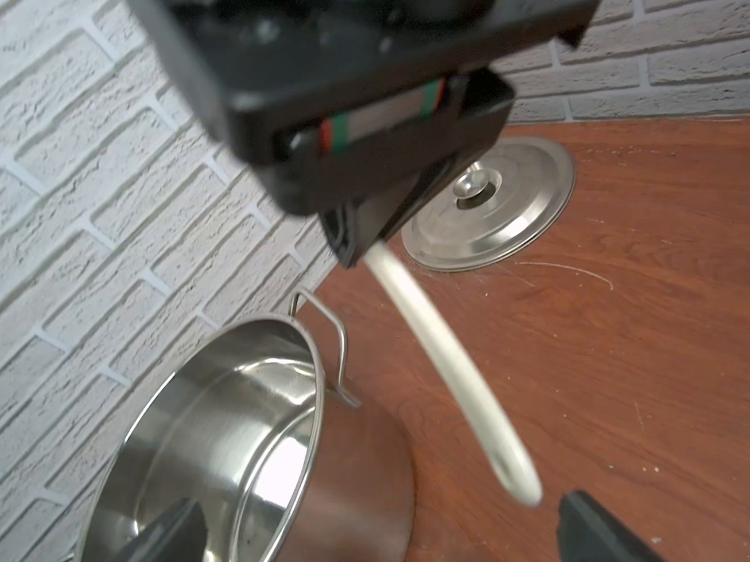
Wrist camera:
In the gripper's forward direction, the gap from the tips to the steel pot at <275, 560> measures 7.1 cm.
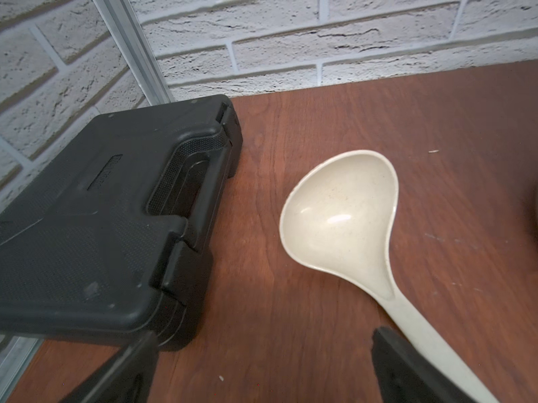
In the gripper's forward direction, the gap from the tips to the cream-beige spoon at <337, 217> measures 9.5 cm.
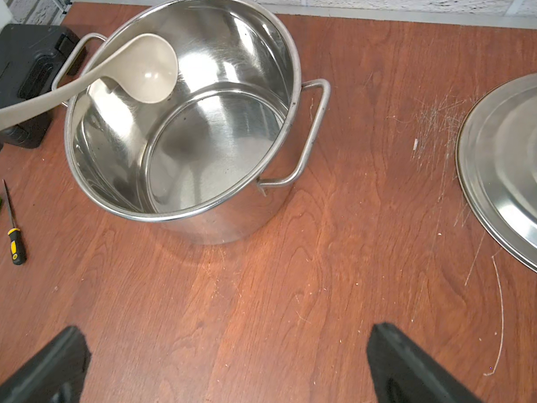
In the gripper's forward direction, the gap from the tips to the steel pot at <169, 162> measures 36.6 cm.
